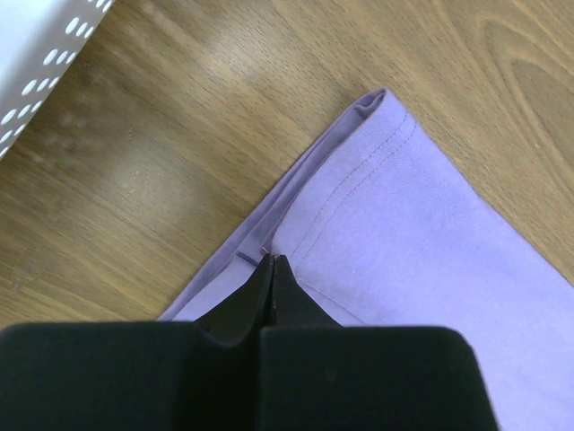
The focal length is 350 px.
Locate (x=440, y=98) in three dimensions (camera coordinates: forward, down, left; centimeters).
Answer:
(16.6, -5.8, -7.2)

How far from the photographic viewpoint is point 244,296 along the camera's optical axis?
0.097 meters

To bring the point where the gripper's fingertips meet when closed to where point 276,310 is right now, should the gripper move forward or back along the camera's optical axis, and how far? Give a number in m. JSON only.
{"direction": "back", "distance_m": 0.062}

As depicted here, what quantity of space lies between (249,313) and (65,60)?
107 mm

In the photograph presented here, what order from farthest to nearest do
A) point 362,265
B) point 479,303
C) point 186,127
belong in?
point 479,303, point 362,265, point 186,127

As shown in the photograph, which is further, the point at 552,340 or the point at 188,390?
the point at 552,340

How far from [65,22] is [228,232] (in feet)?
0.335

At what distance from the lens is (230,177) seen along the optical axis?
0.163 meters

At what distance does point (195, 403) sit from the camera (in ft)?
0.127

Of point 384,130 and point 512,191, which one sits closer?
point 384,130

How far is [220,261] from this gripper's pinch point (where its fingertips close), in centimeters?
3.8

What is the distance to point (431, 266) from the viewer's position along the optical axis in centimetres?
18.9

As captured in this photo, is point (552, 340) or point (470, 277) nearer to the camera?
point (470, 277)

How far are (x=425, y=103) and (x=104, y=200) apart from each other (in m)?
0.156

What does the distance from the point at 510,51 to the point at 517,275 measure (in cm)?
12.0

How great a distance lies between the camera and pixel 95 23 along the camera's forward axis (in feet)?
0.401

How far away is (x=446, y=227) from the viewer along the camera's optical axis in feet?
0.598

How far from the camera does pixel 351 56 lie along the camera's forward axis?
15.4 cm

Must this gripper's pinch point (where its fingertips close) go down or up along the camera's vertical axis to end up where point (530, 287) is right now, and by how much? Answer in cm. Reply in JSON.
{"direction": "down", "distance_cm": 2.1}

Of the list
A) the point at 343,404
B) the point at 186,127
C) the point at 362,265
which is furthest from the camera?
the point at 362,265

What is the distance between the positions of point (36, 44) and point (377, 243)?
153 millimetres

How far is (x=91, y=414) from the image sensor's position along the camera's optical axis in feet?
0.094

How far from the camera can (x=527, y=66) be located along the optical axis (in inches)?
6.59

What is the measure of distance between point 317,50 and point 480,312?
0.560 ft

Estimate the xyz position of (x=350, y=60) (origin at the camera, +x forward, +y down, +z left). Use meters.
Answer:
(0.155, -0.071, -0.027)

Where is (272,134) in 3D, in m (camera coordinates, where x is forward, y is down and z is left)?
(0.160, -0.039, 0.008)

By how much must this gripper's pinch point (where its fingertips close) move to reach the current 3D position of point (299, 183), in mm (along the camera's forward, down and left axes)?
(19, -36, -11)
